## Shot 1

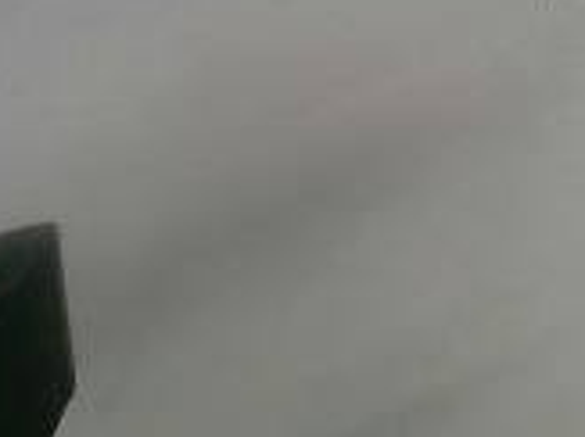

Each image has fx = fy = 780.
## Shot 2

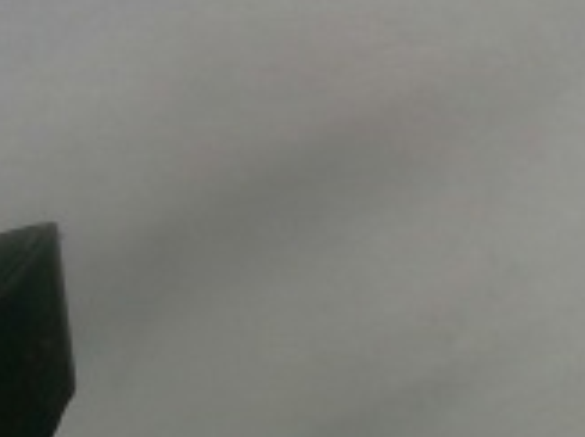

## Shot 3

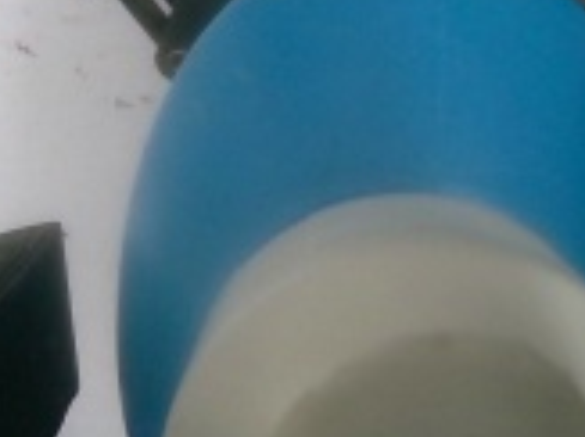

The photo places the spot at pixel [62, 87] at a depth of 0.325 m.
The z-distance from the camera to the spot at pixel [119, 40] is 0.320 m.
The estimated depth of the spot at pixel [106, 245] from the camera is 0.342 m.
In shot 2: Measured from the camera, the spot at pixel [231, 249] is 0.163 m away.
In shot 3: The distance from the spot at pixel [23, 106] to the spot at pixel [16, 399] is 0.253 m.
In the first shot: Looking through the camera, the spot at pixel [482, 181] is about 0.167 m away.
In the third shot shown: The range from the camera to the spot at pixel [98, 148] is 0.331 m.
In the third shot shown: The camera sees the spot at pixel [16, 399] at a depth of 0.096 m.
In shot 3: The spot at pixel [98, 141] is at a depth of 0.331 m.
